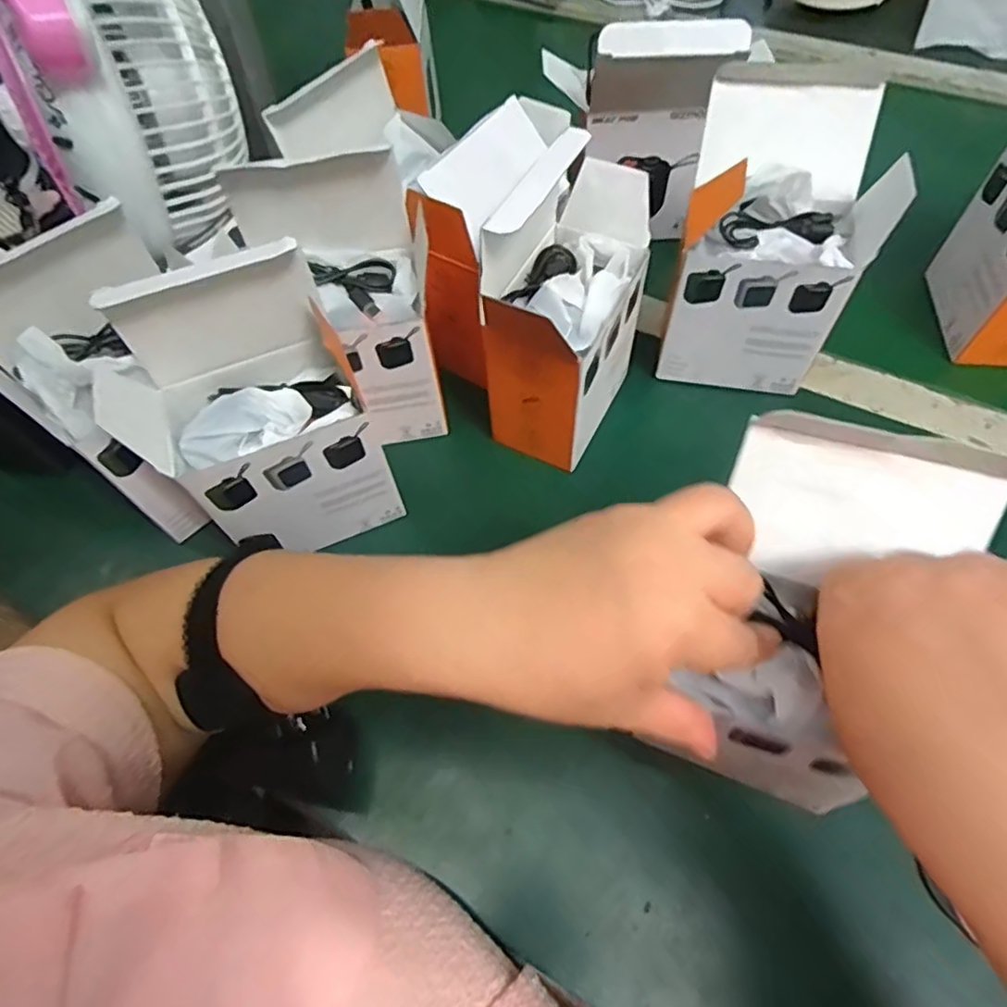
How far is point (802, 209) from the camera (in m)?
0.349
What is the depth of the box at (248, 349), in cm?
33.8
